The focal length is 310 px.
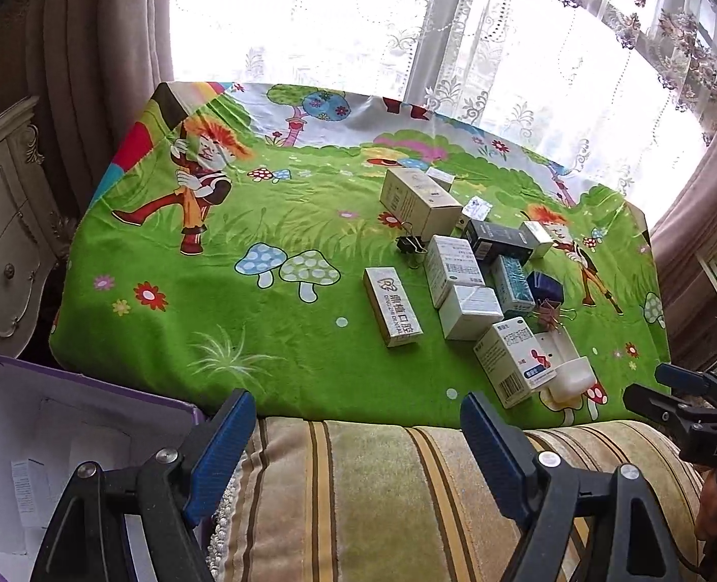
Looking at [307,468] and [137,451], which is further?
[137,451]

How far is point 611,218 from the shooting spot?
18.49 inches

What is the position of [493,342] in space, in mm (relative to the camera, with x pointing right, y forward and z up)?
(116, 250, -43)

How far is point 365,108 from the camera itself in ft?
1.893

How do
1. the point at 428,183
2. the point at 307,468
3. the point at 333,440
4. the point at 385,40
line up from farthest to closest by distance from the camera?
the point at 385,40 → the point at 428,183 → the point at 333,440 → the point at 307,468

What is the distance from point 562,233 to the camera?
0.485 m

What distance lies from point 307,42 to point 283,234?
520 mm

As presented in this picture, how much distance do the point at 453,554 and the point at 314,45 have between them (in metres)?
0.805

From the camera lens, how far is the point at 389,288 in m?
0.286

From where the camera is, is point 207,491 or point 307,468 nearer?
point 207,491

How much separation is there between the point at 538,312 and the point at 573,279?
0.152 meters

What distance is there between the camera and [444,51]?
537 mm

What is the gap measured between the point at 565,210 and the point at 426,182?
39.9 centimetres

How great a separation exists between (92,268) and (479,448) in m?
0.324

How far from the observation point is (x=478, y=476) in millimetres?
151

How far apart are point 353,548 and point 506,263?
0.319m

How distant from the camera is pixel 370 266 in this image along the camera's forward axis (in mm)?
324

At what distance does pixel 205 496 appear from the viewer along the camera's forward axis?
0.200 feet

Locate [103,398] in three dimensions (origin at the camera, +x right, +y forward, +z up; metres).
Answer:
(-0.228, 0.199, -0.093)

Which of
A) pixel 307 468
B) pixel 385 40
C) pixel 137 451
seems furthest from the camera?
pixel 385 40

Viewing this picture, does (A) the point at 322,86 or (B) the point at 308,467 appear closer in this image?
(B) the point at 308,467

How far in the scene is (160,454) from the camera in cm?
6.4

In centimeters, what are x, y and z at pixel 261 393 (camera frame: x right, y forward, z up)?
(-7.3, 21.7, -7.6)
